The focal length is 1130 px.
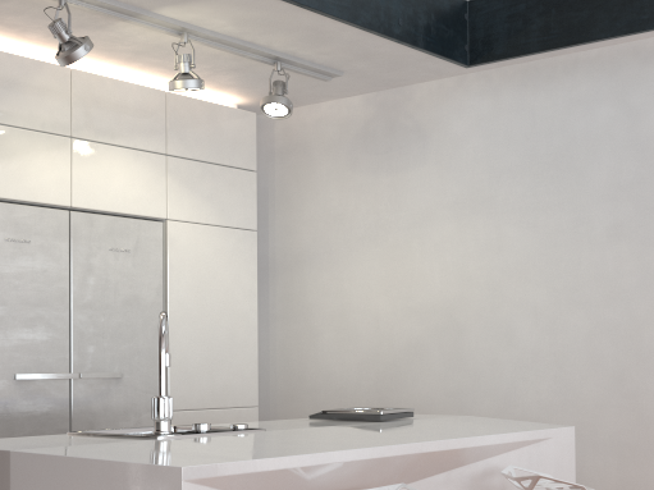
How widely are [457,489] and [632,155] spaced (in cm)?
184

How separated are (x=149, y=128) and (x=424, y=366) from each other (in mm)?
1742

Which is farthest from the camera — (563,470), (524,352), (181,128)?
(181,128)

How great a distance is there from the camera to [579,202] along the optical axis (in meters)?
5.07

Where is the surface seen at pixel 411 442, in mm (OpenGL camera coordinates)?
(272, -635, -3621)

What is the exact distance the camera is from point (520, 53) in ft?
16.9

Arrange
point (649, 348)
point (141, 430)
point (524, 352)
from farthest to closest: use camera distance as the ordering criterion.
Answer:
1. point (524, 352)
2. point (649, 348)
3. point (141, 430)

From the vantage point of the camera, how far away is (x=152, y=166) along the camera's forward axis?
541 centimetres

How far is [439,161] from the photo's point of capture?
5557mm

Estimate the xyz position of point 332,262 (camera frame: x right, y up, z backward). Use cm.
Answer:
(3, -10, -593)

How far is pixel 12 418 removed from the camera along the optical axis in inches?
185

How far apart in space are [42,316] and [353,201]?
1775mm

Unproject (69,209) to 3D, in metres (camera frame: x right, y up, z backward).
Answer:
(-1.14, 0.16, -5.05)

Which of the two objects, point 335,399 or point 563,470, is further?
point 335,399

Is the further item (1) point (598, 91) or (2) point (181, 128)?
(2) point (181, 128)

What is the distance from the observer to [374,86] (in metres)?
5.72

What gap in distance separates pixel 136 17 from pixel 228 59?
76 centimetres

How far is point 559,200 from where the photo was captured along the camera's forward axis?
16.8ft

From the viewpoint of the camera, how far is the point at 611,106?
5009mm

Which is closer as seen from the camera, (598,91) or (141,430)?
(141,430)

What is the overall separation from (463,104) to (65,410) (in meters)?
2.34

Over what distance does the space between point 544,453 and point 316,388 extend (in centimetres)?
189

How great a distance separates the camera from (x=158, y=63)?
526 cm
